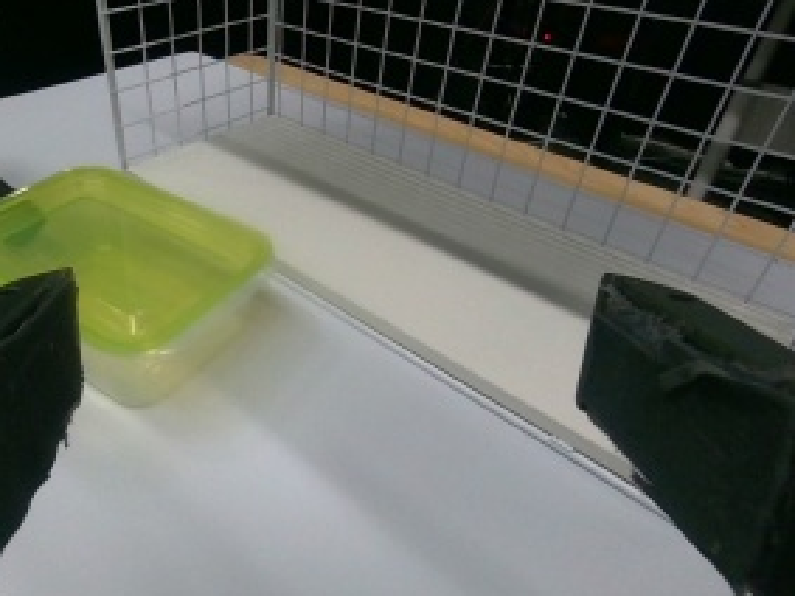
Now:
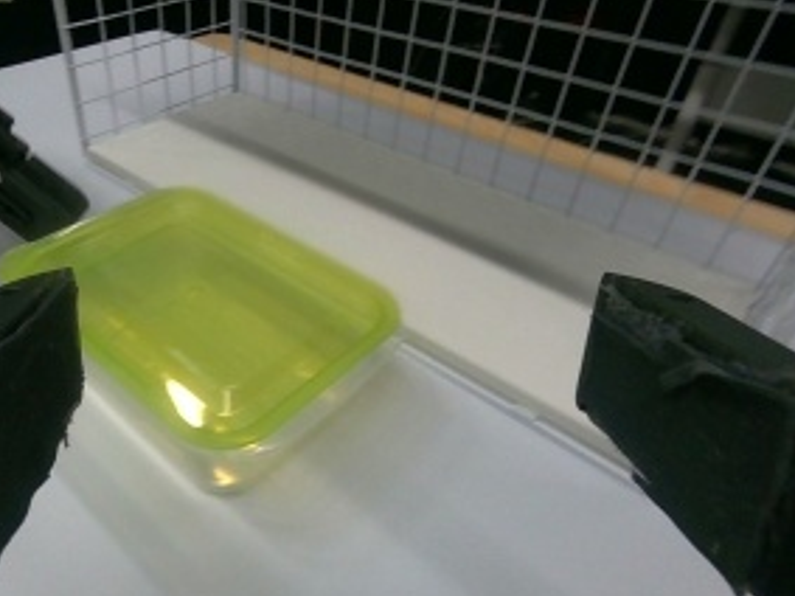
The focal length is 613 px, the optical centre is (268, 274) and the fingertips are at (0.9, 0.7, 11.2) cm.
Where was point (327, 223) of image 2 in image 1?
[362, 249]
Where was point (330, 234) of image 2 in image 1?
[365, 260]
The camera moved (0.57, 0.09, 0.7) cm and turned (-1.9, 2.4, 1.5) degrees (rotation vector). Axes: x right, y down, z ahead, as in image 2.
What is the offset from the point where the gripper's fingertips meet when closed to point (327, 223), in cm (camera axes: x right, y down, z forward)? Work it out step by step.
Same point in image 1: (362, 249)
Lens distortion: small
Corrected for the turn = (362, 249) rotated by (1.9, -2.4, -1.5) degrees = (335, 227)
Disparity in x = 335 − 327 = 8 px, too small to triangulate
Estimated depth ≈ 36.3 cm
Right of the camera = (x − centre x) × depth / focal length = (327 − 268) × 36.3 / 613 = 3.5 cm
Down from the camera = (y − centre y) × depth / focal length = (223 − 274) × 36.3 / 613 = -3.0 cm
Offset = (right, down, depth) − fingertips = (3.5, -3.0, 36.3) − (0.9, 0.7, 11.2) = (2.6, -3.7, 25.1) cm
Between the fingers? no
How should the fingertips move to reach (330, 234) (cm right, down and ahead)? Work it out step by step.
Same point in image 1: (365, 260)
Lens distortion: small
Corrected for the turn = (365, 260) rotated by (1.9, -2.4, -1.5) degrees = (338, 238)
Disparity in x = 338 − 330 = 8 px, too small to triangulate
Estimated depth ≈ 35.5 cm
Right of the camera = (x − centre x) × depth / focal length = (330 − 268) × 35.5 / 613 = 3.6 cm
Down from the camera = (y − centre y) × depth / focal length = (234 − 274) × 35.5 / 613 = -2.3 cm
Offset = (right, down, depth) − fingertips = (3.6, -2.3, 35.5) − (0.9, 0.7, 11.2) = (2.7, -3.0, 24.3) cm
Between the fingers? no
